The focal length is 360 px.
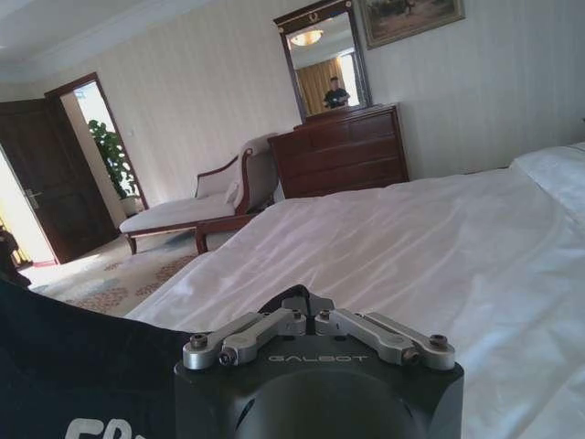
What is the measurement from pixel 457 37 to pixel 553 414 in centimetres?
319.6

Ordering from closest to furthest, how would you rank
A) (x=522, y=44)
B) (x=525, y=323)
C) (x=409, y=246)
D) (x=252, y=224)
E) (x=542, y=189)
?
1. (x=525, y=323)
2. (x=409, y=246)
3. (x=542, y=189)
4. (x=252, y=224)
5. (x=522, y=44)

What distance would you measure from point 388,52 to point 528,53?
42.25 inches

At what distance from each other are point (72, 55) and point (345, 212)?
4.264 m

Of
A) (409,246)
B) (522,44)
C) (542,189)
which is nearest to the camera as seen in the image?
(409,246)

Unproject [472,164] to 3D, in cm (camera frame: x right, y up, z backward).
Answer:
(163.9, 52.1, -318.2)

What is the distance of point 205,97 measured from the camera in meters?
3.770

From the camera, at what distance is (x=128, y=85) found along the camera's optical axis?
400.5 cm

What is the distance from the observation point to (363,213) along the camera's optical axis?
4.363 feet

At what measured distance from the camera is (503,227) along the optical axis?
35.87 inches

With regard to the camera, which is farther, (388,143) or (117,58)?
(117,58)

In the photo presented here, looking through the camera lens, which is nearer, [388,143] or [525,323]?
[525,323]

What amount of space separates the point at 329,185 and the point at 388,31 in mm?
1392

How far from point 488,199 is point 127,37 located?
404.3cm

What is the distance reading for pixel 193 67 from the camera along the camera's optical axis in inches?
145.51

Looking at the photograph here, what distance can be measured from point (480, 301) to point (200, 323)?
61.8cm

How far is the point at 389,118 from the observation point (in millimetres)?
2863

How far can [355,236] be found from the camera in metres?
1.138

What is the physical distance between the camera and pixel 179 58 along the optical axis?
3.709 meters

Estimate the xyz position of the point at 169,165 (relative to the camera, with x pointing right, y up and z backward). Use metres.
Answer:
(-1.400, 0.675, -4.212)

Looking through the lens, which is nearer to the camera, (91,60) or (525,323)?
(525,323)

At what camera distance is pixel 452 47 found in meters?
2.921

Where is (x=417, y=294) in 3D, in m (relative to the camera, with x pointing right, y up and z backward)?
(0.272, -0.153, -0.754)
